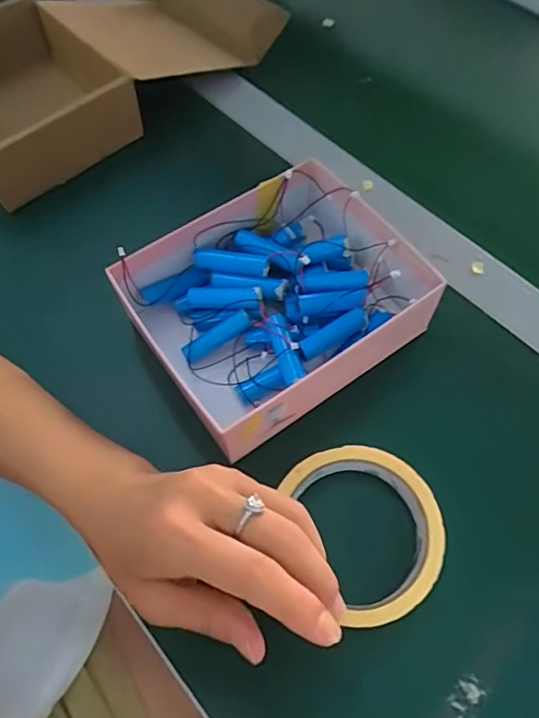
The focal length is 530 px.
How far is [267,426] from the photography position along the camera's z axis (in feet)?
1.010

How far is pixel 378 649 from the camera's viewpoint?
10.95 inches

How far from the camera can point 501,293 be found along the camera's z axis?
38.1cm

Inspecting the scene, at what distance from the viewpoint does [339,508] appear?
323 millimetres

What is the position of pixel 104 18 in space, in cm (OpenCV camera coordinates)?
(-15.5, -31.9, 49.4)

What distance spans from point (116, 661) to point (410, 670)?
248 mm

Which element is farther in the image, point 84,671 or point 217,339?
point 84,671

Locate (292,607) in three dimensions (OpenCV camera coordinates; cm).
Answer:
(0.9, 9.5, 20.2)

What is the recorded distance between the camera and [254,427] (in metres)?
0.296

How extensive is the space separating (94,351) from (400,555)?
501 mm

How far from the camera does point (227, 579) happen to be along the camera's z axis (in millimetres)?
205

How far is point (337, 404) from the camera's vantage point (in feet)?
1.130

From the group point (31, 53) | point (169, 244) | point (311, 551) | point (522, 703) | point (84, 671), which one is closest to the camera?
point (311, 551)

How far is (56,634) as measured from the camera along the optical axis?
40.7 centimetres

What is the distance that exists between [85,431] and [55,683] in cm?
20.5

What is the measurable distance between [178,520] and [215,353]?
0.509ft

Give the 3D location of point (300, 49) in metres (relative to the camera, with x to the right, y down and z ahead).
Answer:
(0.034, -0.339, 0.576)

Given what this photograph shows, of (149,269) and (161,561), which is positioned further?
(149,269)

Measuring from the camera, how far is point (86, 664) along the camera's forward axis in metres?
0.404

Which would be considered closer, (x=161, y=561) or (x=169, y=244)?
(x=161, y=561)

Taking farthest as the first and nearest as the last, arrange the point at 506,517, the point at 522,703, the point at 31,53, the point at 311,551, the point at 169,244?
the point at 31,53 > the point at 169,244 > the point at 506,517 > the point at 522,703 > the point at 311,551

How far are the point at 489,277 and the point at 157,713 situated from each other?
41.9 centimetres
